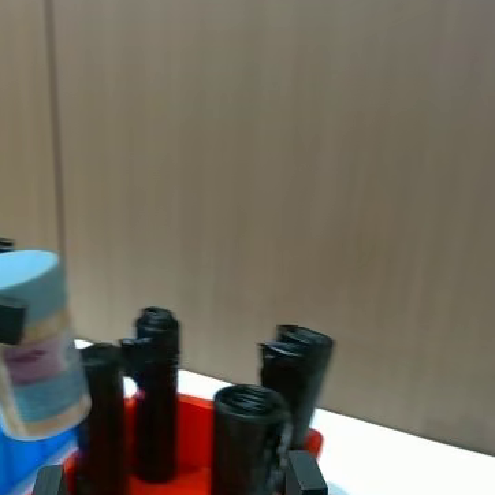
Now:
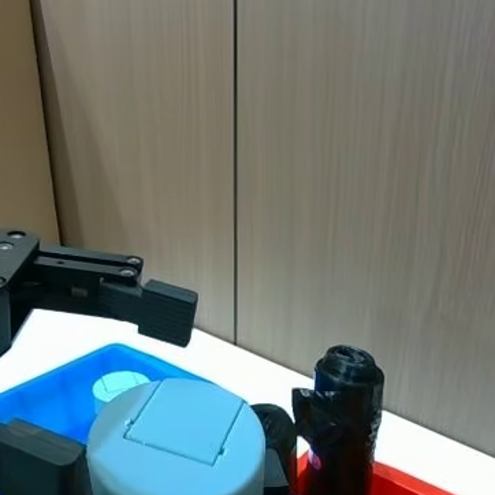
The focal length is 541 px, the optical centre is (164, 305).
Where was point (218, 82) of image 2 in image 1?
[40, 109]
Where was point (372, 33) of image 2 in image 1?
[160, 81]
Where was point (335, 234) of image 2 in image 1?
[143, 234]
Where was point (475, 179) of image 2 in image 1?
[236, 191]
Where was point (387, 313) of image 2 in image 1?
[186, 294]
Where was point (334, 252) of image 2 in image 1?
[143, 249]
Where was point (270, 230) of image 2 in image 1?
[91, 233]
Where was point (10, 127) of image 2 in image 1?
out of view
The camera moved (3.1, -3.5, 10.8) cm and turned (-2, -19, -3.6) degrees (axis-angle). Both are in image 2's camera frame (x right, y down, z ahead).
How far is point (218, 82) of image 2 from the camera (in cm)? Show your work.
In image 1: (40, 109)
Lens distortion: small
Corrected for the turn = (40, 109) rotated by (2, 19, 3.6) degrees = (234, 89)
Disparity in x = 234 - 218 = 16 px
Pixels from centre = 234 - 164 = 70 px
Depth = (focal length * move right - pixels from centre * move ahead) / disparity = (541 * 3.1 - 70 * 10.8) / 16 = (1677.1 - 756) / 16 = 921.1 / 16 = 57.6 cm
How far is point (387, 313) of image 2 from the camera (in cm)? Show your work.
In image 1: (186, 294)
Lens distortion: small
Corrected for the turn = (186, 294) rotated by (2, 19, 3.6) degrees = (377, 281)
Disparity in y = 281 - 313 = -32 px
Pixels from centre = 281 - 305 = -24 px
Depth = (focal length * move down - pixels from centre * move ahead) / disparity = (541 * (-3.5) - (-24) * 10.8) / (-32) = (-1893.5 - (-259.2)) / (-32) = -1634.3 / (-32) = 51.1 cm
